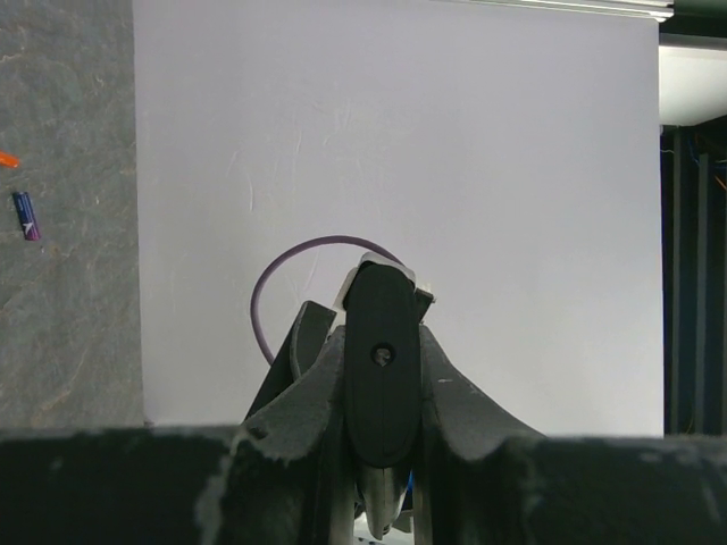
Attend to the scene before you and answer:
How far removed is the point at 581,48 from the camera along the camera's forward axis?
2.813 feet

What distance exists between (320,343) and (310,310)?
0.95 inches

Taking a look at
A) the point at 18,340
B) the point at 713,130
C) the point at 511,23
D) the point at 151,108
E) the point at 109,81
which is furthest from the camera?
the point at 713,130

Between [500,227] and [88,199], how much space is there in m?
0.626

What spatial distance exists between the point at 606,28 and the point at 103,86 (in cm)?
82.5

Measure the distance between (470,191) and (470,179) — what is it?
0.020 meters

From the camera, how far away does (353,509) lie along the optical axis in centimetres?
9.7

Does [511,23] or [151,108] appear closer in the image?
[151,108]

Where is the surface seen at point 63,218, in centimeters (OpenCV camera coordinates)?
(-30.8, -5.6, 52.0)

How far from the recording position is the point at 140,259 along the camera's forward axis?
78.5 cm

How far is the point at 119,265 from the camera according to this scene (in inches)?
26.71

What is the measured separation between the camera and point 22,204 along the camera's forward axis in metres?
0.439

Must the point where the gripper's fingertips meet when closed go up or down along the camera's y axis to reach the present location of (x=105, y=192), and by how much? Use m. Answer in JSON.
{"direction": "up", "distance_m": 0.119}

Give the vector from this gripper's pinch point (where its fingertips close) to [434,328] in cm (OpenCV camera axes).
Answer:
(11.9, 8.0, 70.9)

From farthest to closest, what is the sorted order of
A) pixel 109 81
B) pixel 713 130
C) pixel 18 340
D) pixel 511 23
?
pixel 713 130 → pixel 511 23 → pixel 109 81 → pixel 18 340

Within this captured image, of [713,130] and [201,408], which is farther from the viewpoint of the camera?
[713,130]

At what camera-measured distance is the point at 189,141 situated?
0.792m

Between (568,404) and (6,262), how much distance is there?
85.9cm

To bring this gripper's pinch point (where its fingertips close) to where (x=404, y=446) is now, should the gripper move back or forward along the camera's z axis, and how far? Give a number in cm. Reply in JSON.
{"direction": "back", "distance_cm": 6.5}

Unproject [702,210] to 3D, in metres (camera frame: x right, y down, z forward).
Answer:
(1.529, -0.279, 2.112)

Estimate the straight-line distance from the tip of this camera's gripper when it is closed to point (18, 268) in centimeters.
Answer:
42.0

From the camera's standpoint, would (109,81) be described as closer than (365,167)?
Yes

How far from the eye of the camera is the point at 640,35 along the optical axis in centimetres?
86.8

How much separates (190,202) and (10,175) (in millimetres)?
368

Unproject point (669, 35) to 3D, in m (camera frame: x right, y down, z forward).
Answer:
(0.841, -0.651, 1.291)

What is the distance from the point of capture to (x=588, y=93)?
2.827 feet

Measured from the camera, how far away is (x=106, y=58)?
636 mm
